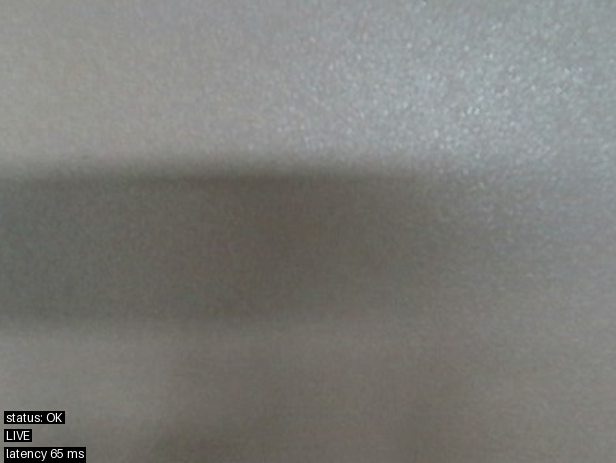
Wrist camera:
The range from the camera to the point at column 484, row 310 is 13.6 cm.
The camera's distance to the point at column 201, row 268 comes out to 13.8 cm.
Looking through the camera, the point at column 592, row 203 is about 13.4 cm away.
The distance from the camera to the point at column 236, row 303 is 13.8 cm.
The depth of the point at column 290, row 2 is 13.3 cm.
